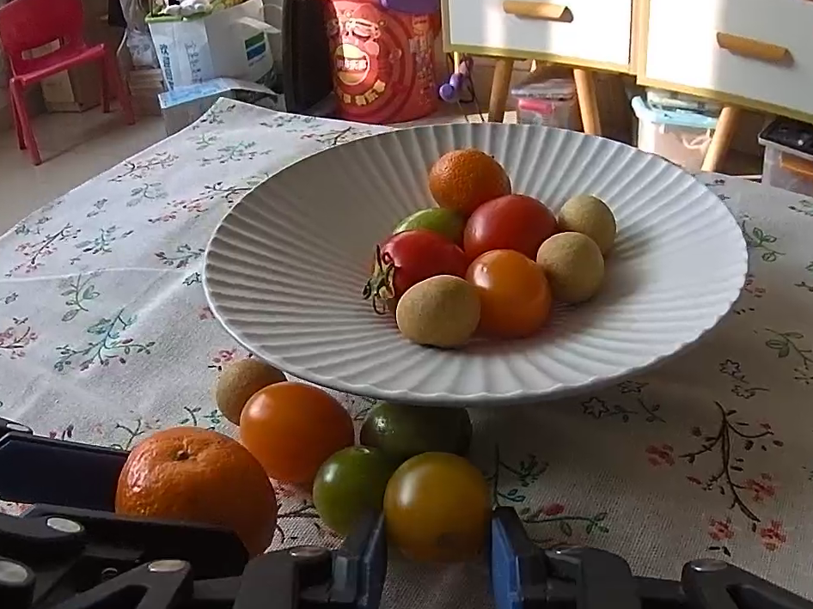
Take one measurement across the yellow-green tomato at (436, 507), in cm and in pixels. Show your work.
Actual size ≈ 2.6 cm
Edge pixels: (435, 561), (439, 452)
Size in pixels = sqrt((439 - 435)^2 + (561 - 452)^2) = 109 px
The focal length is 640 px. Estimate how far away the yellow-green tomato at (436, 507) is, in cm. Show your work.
Distance from the camera = focal length * actual size / size in pixels = 640 * 2.6 / 109 = 15.3 cm
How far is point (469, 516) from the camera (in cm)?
14.4
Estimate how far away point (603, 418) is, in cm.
20.8
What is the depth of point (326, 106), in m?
1.415
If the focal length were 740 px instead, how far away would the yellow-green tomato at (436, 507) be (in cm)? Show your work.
Distance from the camera = focal length * actual size / size in pixels = 740 * 2.6 / 109 = 17.7 cm
